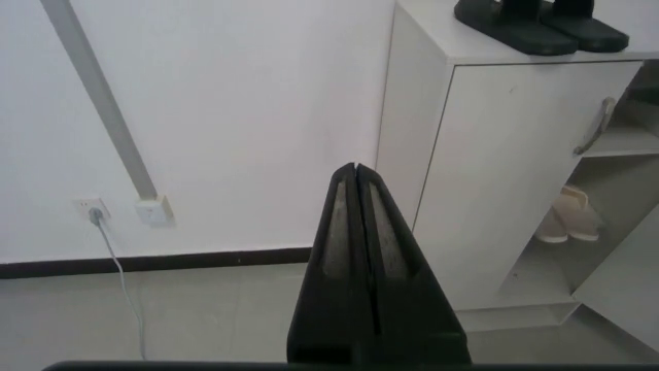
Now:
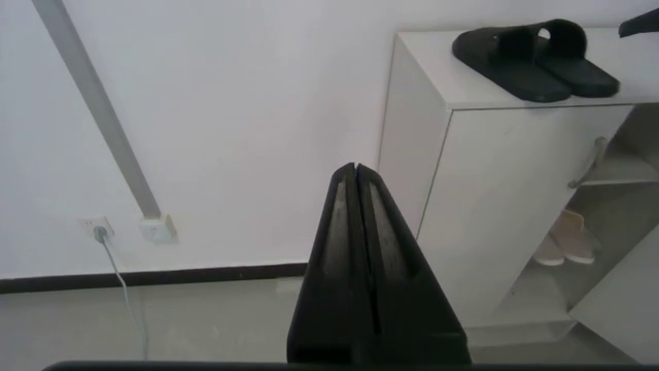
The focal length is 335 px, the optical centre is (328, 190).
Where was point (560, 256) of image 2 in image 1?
[563, 233]
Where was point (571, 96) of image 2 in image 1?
[578, 51]
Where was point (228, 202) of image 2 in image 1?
[225, 183]
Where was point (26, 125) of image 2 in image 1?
[17, 100]
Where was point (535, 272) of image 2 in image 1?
[537, 251]
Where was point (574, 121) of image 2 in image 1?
[580, 79]
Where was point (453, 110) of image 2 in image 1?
[455, 66]
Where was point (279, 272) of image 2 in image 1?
[278, 257]
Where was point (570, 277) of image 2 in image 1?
[574, 258]
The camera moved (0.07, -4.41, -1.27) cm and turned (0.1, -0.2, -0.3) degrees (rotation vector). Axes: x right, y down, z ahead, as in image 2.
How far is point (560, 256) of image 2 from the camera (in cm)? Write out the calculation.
In image 1: (563, 233)
Lens distortion: small
With the camera's turn undone = (563, 233) rotated by (-0.1, 0.2, 0.3) degrees = (565, 235)
Disparity in y = 235 - 256 = -21 px
Pixels from centre = 235 - 190 = 45 px
Depth = (focal length * move down - pixels from centre * move ahead) / disparity = (335 * (-4.41) - 45 * (-1.27)) / (-21) = (-1477.35 - (-57.15)) / (-21) = -1420.2 / (-21) = 67.6 cm
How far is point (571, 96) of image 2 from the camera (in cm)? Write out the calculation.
In image 1: (578, 51)
Lens distortion: small
With the camera's turn undone = (578, 51) rotated by (-0.1, 0.2, 0.3) degrees = (580, 53)
Disparity in y = 53 - 96 = -43 px
Pixels from centre = 53 - 190 = -137 px
Depth = (focal length * move down - pixels from centre * move ahead) / disparity = (335 * (-4.41) - (-137) * (-1.27)) / (-43) = (-1477.35 - 173.99) / (-43) = -1651.34 / (-43) = 38.4 cm
